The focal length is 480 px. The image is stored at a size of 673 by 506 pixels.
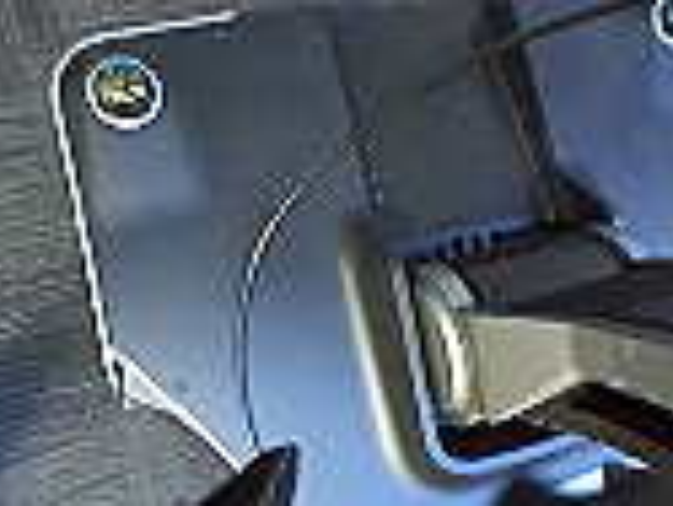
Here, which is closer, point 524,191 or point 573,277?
point 573,277

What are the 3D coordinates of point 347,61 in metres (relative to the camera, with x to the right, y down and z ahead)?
(0.011, -0.185, 0.472)

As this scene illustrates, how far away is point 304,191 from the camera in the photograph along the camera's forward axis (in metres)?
0.412

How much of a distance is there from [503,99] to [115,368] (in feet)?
1.431

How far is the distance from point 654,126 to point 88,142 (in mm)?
530

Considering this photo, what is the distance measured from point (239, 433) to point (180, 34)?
330 millimetres

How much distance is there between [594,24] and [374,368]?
0.411 m

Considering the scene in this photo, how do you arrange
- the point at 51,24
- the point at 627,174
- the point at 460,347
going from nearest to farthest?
the point at 460,347 → the point at 627,174 → the point at 51,24

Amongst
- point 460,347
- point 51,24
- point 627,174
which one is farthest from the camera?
point 51,24

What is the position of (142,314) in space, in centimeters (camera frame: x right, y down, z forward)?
(-15.0, 4.8, 37.9)

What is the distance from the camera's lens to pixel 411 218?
451 mm

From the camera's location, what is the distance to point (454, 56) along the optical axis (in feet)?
1.608

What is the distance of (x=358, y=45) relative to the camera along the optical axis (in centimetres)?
47.8

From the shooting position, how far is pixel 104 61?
0.390 metres

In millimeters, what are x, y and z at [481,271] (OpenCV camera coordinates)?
(108, 14, 354)

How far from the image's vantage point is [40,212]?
2.078 ft

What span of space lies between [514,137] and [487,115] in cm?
3.5

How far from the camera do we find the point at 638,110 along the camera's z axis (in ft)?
1.586

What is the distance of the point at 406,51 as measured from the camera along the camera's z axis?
0.484 metres

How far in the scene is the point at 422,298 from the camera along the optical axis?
36.5cm

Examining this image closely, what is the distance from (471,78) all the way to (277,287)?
0.956 ft
